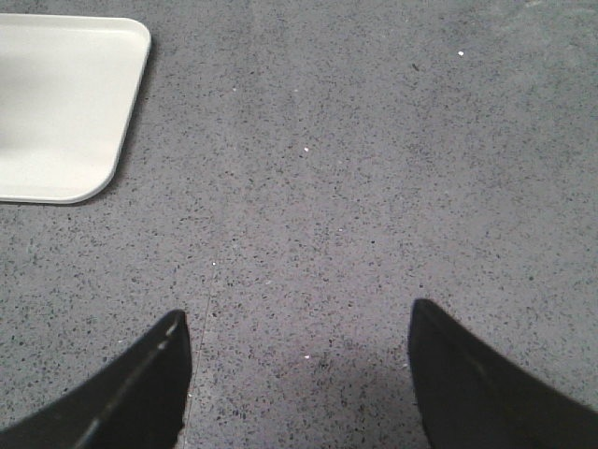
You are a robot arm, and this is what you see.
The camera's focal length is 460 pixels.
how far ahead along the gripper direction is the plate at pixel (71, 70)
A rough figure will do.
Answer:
Looking down the gripper's axis, the fingertips are behind the plate at pixel (71, 70) by 36 centimetres.
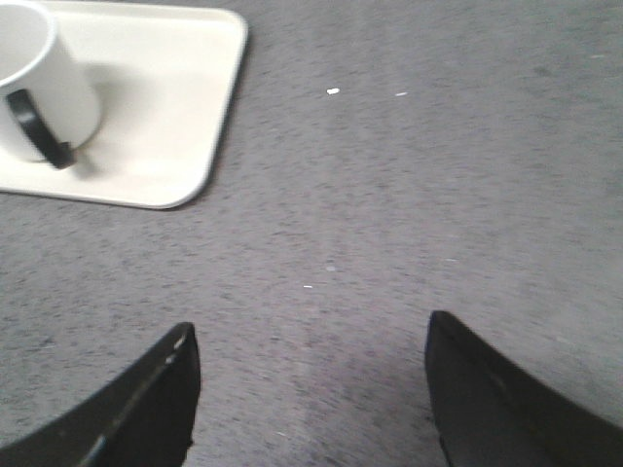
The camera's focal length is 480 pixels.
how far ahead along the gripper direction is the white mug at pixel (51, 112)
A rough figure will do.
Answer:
Looking down the gripper's axis, the fingertips are behind the white mug at pixel (51, 112) by 25 centimetres.
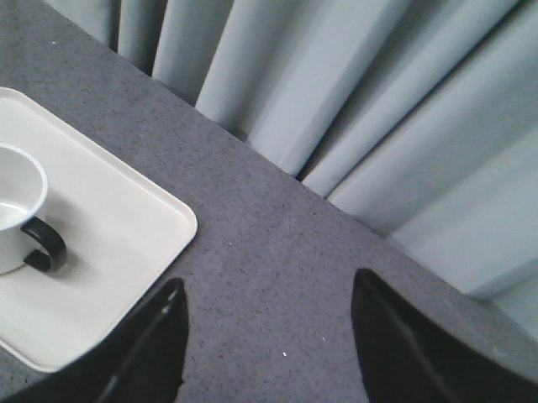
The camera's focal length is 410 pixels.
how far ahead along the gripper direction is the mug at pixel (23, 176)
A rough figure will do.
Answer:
Looking down the gripper's axis, the fingertips are behind the mug at pixel (23, 176) by 27 centimetres.
